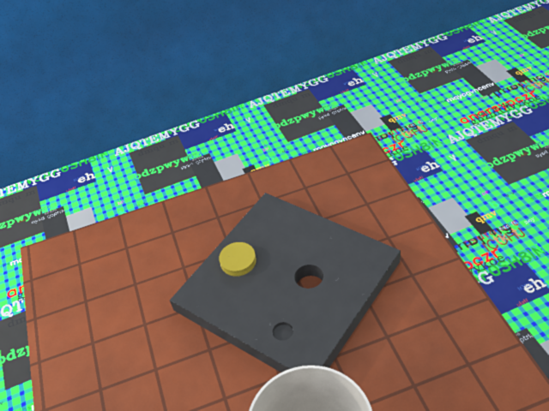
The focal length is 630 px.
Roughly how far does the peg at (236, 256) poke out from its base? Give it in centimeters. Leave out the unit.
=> 0.8
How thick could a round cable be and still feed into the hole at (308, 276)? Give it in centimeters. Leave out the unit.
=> 2.6
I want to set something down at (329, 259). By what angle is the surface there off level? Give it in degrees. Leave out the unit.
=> 0
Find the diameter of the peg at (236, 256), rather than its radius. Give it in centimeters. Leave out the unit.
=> 3.3
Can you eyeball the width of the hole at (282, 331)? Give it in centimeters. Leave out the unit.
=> 1.8
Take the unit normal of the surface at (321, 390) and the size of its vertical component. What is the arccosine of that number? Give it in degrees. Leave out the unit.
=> 88
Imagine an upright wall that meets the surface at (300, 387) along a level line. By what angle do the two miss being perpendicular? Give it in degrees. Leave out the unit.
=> 89
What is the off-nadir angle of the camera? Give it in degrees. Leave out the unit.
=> 43
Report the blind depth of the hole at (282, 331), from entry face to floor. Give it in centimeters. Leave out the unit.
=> 0.4
